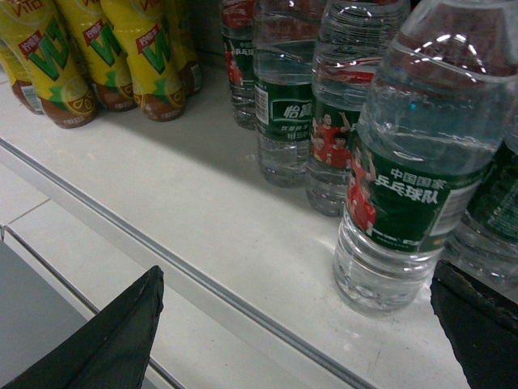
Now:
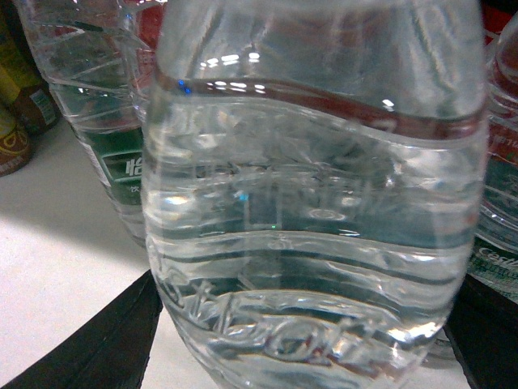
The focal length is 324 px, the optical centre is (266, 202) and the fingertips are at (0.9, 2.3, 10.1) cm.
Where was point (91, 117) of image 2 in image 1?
[277, 74]
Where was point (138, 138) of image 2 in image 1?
[301, 92]
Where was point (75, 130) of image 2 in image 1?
[261, 82]
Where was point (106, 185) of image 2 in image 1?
[264, 124]
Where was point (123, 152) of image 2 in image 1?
[287, 100]
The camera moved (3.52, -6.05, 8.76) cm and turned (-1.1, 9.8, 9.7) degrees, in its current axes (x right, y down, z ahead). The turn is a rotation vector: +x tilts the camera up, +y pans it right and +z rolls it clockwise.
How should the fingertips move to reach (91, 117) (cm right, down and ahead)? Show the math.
Match in image 1: (277, 74)
Lens distortion: small
With the camera's turn undone = (277, 74) rotated by (1.1, -9.8, -9.7) degrees = (199, 70)
Shift in x = 199 - 91 = 108 px
Pixels from centre = 199 - 266 = -67 px
Depth = (focal length * move right - pixels from centre * move ahead) / shift = (324 * 3.52 - (-67) * 8.76) / 108 = (1140.48 - (-586.92)) / 108 = 1727.4 / 108 = 16.0 cm
Right of the camera = (x - centre x) * depth / focal length = (91 - 266) * 16.0 / 324 = -8.6 cm
Down from the camera = (y - centre y) * depth / focal length = (117 - 202) * 16.0 / 324 = -4.2 cm
From the fingertips = (right, down, depth) - fingertips = (-8.6, -4.2, 16.0) - (0.9, 2.3, 10.1) = (-9.5, -6.5, 5.9) cm
Between the fingers? no
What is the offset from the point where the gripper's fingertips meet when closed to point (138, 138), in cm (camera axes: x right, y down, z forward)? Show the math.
Match in image 1: (301, 92)
Lens distortion: small
With the camera's turn undone = (301, 92) rotated by (1.1, -9.8, -9.7) degrees = (226, 85)
Shift in x = 226 - 138 = 88 px
Pixels from centre = 226 - 266 = -40 px
Depth = (focal length * move right - pixels from centre * move ahead) / shift = (324 * 3.52 - (-40) * 8.76) / 88 = (1140.48 - (-350.4)) / 88 = 1490.88 / 88 = 16.9 cm
Right of the camera = (x - centre x) * depth / focal length = (138 - 266) * 16.9 / 324 = -6.7 cm
Down from the camera = (y - centre y) * depth / focal length = (138 - 202) * 16.9 / 324 = -3.3 cm
From the fingertips = (right, down, depth) - fingertips = (-6.7, -3.3, 16.9) - (0.9, 2.3, 10.1) = (-7.6, -5.6, 6.8) cm
Between the fingers? no
